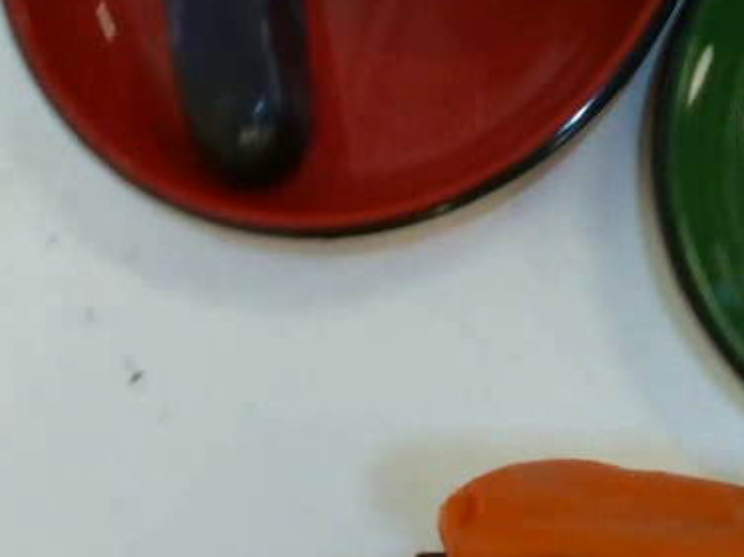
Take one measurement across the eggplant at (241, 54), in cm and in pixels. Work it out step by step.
Actual size: about 4.7 cm
Edge pixels: (172, 61), (307, 49)
Apparent size = sqrt((307 - 172)^2 + (61 - 49)^2) = 136 px
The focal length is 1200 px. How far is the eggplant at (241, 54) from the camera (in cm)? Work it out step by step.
Depth = focal length * actual size / apparent size = 1200 * 4.7 / 136 = 41.5 cm
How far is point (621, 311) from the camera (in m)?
0.40
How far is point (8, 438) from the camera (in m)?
0.45
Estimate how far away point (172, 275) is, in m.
0.44
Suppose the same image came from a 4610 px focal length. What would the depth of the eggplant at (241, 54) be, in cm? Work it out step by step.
Depth = focal length * actual size / apparent size = 4610 * 4.7 / 136 = 159.3 cm
